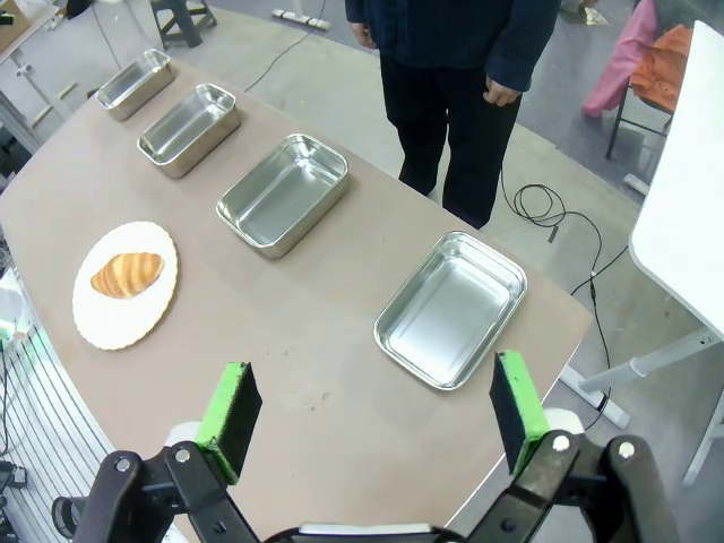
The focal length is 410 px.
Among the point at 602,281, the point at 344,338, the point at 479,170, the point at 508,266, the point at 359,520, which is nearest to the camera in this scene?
the point at 359,520

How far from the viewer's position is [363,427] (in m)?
0.482

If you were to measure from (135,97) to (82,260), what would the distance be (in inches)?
15.08

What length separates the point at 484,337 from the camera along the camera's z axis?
1.665ft

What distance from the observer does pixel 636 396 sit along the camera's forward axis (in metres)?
1.251

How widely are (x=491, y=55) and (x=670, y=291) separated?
0.555 meters

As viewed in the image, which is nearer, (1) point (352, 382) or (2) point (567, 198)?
(1) point (352, 382)

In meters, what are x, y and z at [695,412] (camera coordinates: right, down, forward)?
(1.322, 0.527, 1.177)

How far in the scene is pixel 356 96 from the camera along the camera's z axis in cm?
195.8

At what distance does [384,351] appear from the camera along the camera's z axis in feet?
1.696

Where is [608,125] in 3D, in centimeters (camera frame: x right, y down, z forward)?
(127.6, -80.5, 175.6)

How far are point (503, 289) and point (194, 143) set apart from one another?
1.787 ft

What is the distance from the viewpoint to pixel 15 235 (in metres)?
0.686

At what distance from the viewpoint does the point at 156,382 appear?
52.7 cm

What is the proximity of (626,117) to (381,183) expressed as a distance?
77.20 inches

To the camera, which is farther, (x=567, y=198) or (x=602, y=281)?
(x=567, y=198)

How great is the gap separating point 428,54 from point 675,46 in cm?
131.2

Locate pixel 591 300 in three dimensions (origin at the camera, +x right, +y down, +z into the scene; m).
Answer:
(0.885, 0.080, 1.417)

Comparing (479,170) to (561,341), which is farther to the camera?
(479,170)

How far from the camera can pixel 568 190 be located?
5.310 ft

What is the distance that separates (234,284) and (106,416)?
0.959ft

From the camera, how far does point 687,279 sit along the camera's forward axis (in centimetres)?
51.0

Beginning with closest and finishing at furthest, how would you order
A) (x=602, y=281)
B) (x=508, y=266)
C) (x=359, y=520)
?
(x=359, y=520)
(x=508, y=266)
(x=602, y=281)
